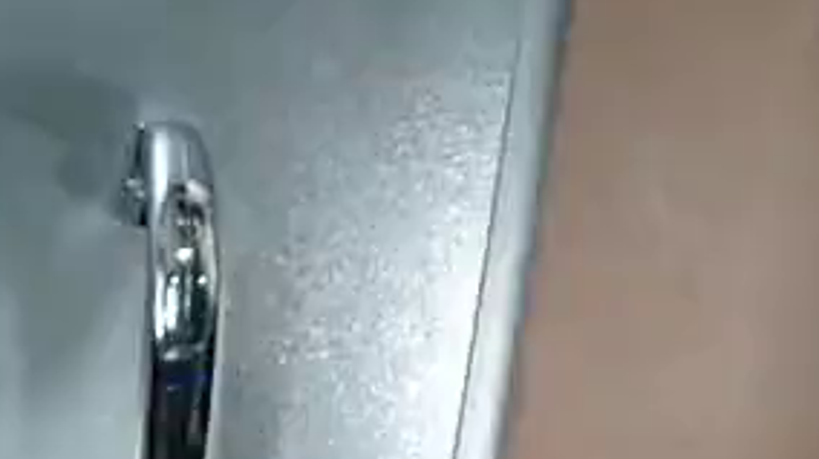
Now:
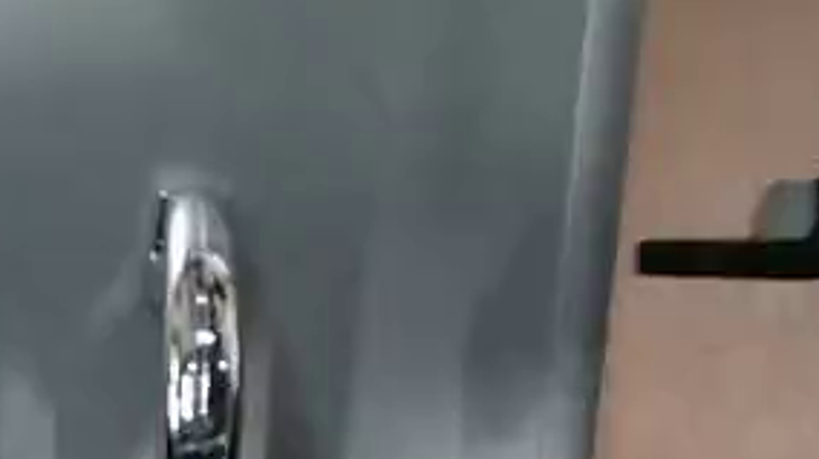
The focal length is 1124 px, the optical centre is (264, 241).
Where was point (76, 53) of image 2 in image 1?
out of view
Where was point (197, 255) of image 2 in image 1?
[179, 182]
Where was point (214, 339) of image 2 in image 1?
[193, 255]
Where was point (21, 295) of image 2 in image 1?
[5, 212]
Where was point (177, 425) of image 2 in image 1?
[162, 334]
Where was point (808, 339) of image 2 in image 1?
[710, 286]
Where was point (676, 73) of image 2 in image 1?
[601, 33]
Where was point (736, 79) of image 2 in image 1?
[656, 41]
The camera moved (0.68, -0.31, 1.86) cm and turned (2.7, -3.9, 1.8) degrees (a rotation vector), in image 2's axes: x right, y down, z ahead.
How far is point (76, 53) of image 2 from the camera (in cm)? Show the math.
Same point in image 1: out of view, so can't triangulate
Depth by eye ≈ 17.2 cm
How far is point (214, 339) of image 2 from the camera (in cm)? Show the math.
Same point in image 1: (193, 255)
Lens distortion: small
Without the rotation = (193, 255) rotated by (-2.7, 3.9, -1.8) degrees = (271, 309)
Parallax in x = 271 − 214 = 57 px
Pixels from centre = 271 − 264 = 7 px
Depth = (focal length × move right − pixels from centre × move ahead) ÷ parallax = (1124 × 0.68 − 7 × 1.86) ÷ 57 = (764.32 − 13.02) ÷ 57 = 751.3 ÷ 57 = 13.2 cm
